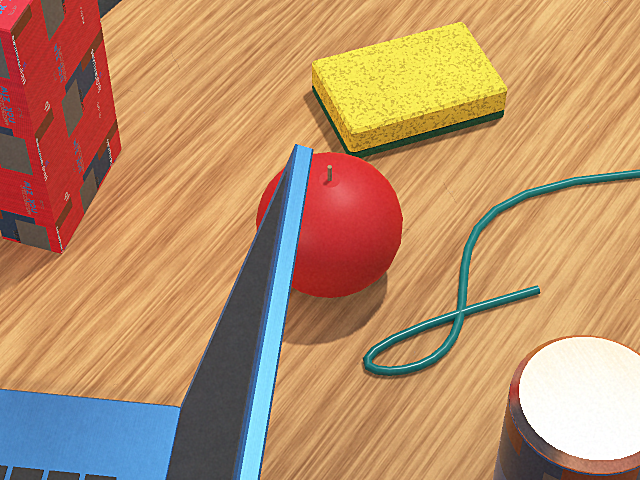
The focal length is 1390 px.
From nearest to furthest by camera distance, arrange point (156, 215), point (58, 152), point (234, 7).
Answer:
point (58, 152) < point (156, 215) < point (234, 7)

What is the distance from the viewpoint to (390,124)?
855 millimetres

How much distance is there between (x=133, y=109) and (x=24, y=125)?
165 millimetres

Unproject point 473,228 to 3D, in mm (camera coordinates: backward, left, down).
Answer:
(-827, -91, -7)

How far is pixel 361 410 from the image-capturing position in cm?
75.1

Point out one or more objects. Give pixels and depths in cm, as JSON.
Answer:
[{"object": "sponge", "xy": [408, 90], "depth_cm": 87.0}]

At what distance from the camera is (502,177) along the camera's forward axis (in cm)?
85.9

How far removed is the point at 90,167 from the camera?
32.70 inches

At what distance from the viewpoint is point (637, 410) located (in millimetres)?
621

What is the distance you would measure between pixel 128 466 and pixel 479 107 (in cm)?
32.3

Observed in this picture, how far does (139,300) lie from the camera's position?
2.621ft

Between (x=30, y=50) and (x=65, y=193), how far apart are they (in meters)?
0.115

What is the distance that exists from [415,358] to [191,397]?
0.468ft

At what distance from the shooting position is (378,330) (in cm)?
78.5

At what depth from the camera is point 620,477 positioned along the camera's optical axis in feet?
2.003

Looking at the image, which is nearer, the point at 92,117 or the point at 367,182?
the point at 367,182

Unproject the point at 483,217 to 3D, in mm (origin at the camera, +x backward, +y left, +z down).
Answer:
(-832, -98, -13)

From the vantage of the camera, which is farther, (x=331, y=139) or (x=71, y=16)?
(x=331, y=139)
